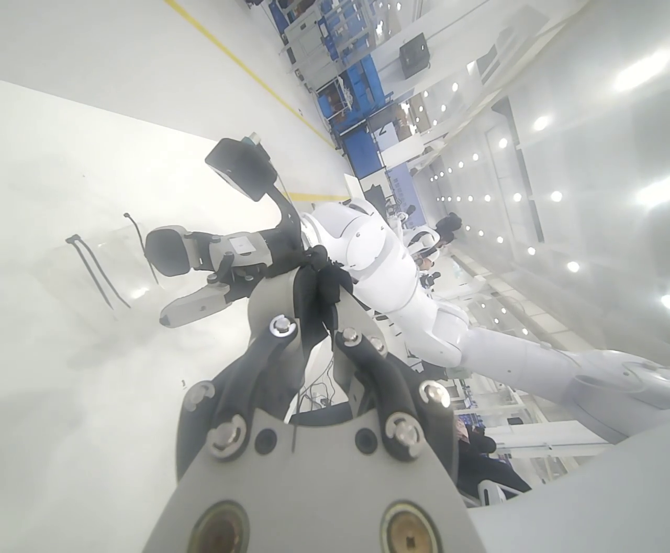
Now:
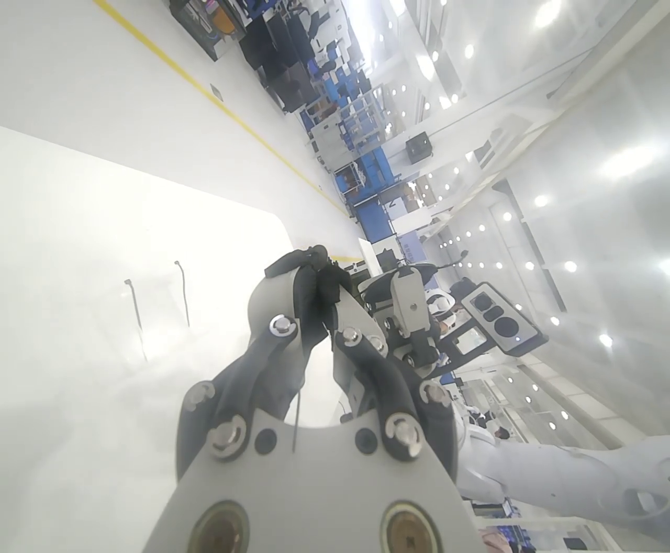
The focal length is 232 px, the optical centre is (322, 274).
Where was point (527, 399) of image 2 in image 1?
[496, 320]
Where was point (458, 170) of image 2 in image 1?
[457, 87]
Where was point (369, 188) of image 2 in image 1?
[357, 111]
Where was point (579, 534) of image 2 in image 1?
[519, 415]
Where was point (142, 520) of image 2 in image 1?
[143, 453]
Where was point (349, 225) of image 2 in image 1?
[335, 159]
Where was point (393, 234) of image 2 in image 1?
[383, 168]
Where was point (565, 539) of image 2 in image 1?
[508, 419]
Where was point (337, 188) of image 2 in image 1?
[321, 113]
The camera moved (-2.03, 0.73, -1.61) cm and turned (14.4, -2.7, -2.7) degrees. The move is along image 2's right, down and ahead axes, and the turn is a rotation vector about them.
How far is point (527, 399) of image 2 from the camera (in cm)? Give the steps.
Match in image 1: (496, 320)
Lens distortion: small
With the camera's turn undone = (496, 320) rotated by (-14.4, 2.7, 2.7) degrees = (527, 399)
Disparity in x = 527 - 527 = 0 px, too small to triangulate
Depth by eye: about 547.7 cm
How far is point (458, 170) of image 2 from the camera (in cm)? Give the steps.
Match in image 1: (457, 87)
Lens distortion: small
With the camera's turn undone = (457, 87) rotated by (-14.4, 2.7, 2.7) degrees = (457, 171)
Disparity in x = 457 - 458 = -1 px, too small to triangulate
Depth by eye: about 608.5 cm
